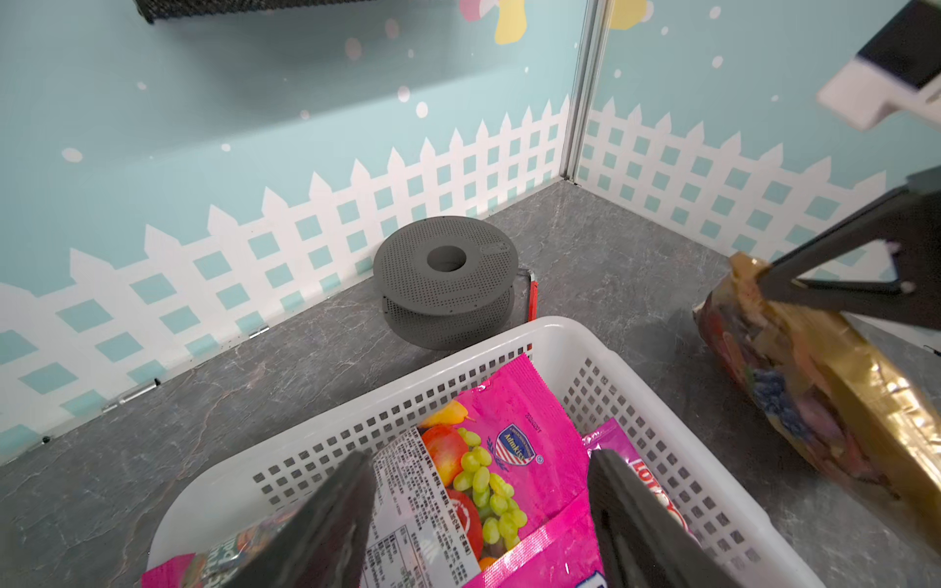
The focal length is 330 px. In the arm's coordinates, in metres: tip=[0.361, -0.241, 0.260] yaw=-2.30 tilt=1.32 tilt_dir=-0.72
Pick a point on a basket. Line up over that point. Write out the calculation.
Basket: pixel (279, 470)
Going straight down, the gripper lands at: (482, 570)
Error right in the image ≈ -0.151 m
Error up in the image ≈ 0.061 m
Image right, in the arm's axes = (cos(yaw), sin(yaw)) = (cos(-2.30), sin(-2.30)) = (-0.666, -0.746)
Image up, in the arm's axes = (-sin(yaw), cos(yaw)) = (0.746, -0.666)
Move = error right × image right + error up × image up = -0.151 × (-0.666, -0.746) + 0.061 × (0.746, -0.666) = (0.146, 0.072) m
Target = tip + move = (0.361, -0.241) + (0.146, 0.072) = (0.507, -0.169) m
Distance to move = √(0.146² + 0.072²) = 0.163 m
Lined up to begin with (within 0.02 m)? 0.163 ≥ 0.02, so no
